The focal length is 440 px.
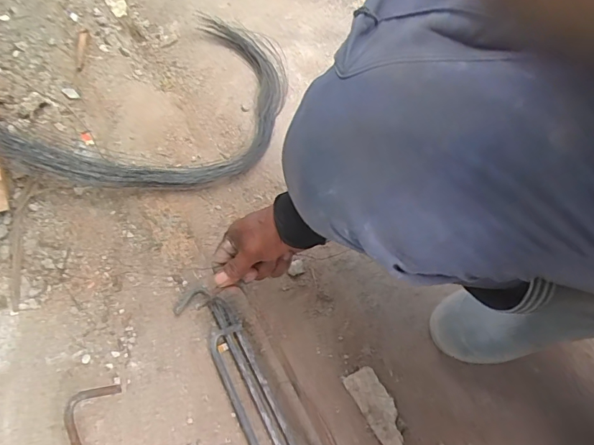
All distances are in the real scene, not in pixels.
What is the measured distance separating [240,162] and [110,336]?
337 millimetres

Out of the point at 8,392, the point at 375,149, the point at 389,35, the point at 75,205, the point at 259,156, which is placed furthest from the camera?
the point at 259,156

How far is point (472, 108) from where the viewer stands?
0.743ft

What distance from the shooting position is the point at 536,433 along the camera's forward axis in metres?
0.529

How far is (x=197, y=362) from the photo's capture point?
54.3 cm

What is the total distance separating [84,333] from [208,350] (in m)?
0.158

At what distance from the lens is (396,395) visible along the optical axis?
0.539 metres

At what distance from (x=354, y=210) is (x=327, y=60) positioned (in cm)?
75.4

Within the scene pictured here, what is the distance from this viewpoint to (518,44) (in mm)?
264

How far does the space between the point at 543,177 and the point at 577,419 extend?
0.443m

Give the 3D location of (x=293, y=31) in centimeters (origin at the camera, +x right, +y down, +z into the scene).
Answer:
(-0.8, -41.9, 95.8)

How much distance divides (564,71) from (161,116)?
68.6cm

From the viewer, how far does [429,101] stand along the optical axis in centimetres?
22.4

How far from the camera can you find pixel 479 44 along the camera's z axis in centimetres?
26.0

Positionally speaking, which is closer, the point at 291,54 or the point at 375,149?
the point at 375,149

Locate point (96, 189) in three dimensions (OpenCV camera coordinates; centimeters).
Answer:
(-31.2, -5.1, 66.9)

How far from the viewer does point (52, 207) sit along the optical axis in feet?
2.120

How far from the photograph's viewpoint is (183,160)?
0.734m

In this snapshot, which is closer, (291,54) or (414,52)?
(414,52)

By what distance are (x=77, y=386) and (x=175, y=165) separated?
1.191 feet

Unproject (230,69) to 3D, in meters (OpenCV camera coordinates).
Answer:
(-0.135, -0.308, 0.875)

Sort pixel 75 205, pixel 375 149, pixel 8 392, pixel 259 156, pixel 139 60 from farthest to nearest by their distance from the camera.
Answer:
pixel 139 60, pixel 259 156, pixel 75 205, pixel 8 392, pixel 375 149

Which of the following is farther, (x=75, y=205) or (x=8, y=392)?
(x=75, y=205)
